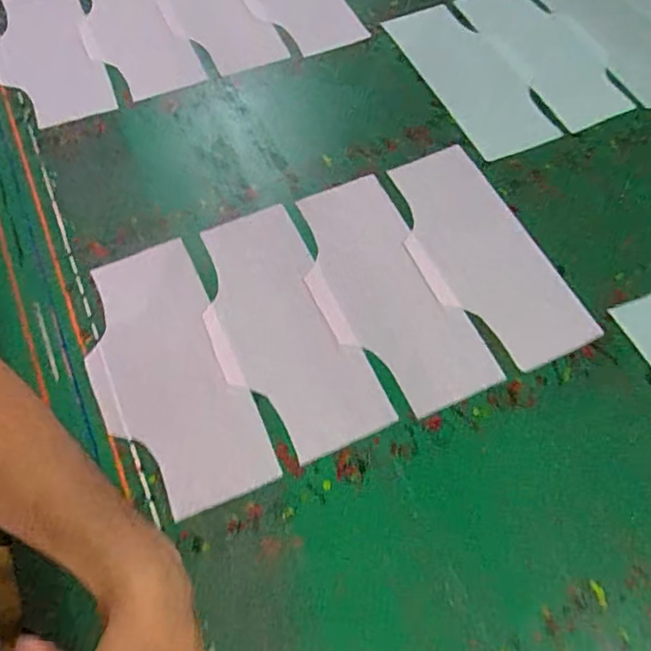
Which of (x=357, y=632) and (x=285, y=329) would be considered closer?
(x=357, y=632)

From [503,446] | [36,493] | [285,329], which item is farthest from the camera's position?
[285,329]

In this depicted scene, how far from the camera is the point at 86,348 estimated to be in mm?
573

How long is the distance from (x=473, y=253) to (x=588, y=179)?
23.0 centimetres

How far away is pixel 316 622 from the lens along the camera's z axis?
46.9 centimetres

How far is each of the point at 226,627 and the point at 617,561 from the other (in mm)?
341

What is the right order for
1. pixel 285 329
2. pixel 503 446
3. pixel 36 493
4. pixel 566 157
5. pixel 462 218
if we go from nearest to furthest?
pixel 36 493 → pixel 503 446 → pixel 285 329 → pixel 462 218 → pixel 566 157

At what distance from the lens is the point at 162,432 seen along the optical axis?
535 millimetres

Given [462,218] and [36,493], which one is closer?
[36,493]

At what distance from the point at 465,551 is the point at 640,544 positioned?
0.157m

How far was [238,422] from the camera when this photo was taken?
542mm

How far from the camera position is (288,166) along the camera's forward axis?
68.6 centimetres

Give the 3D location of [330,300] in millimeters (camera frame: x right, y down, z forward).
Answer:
(5, -27, 606)

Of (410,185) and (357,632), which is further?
(410,185)

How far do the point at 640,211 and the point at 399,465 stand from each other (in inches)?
19.60

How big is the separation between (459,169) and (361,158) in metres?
0.121

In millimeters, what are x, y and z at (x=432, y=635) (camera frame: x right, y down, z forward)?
(88, 255, 462)

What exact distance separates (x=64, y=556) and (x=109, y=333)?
28.0 cm

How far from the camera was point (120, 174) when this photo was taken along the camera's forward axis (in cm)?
69.1

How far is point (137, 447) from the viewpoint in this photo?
20.73 inches

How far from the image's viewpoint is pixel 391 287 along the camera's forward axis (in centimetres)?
61.7

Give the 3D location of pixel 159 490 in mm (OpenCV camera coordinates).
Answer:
(-152, 151, 512)

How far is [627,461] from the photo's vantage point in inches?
21.03
